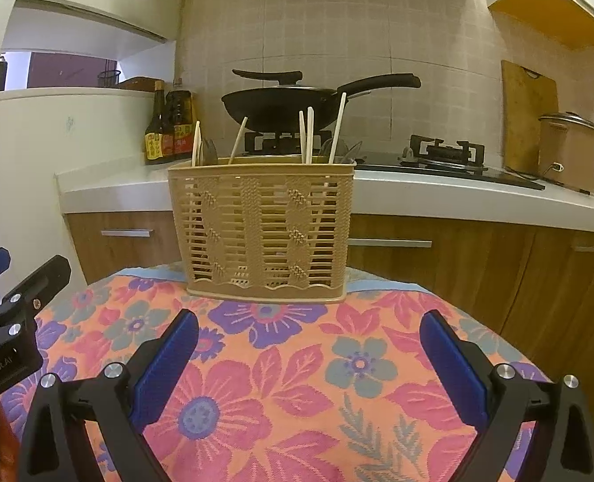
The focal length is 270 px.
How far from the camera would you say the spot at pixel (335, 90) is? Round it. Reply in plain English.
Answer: Seen from the camera, the spot at pixel (335, 90) lies at a depth of 20 in.
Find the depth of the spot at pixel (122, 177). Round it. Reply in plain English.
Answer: The spot at pixel (122, 177) sits 21 in from the camera.
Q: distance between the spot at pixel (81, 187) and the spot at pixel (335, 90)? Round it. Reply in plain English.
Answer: Going straight from the spot at pixel (81, 187) to the spot at pixel (335, 90) covers 24 in.
